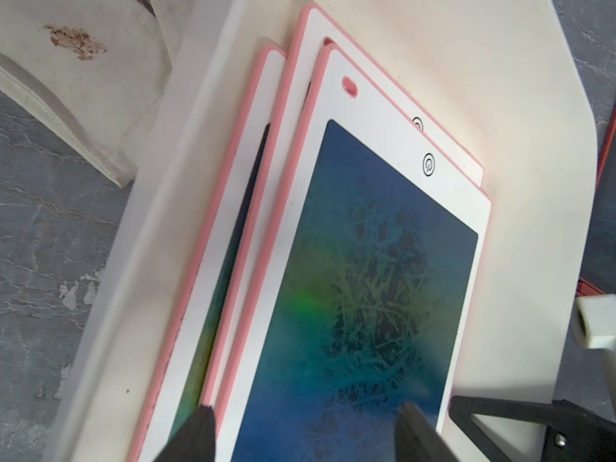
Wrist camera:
Tell me if the tool tip is pointed at the pink-framed tablet at (347, 342) with no more than 2 cm of miss.

No.

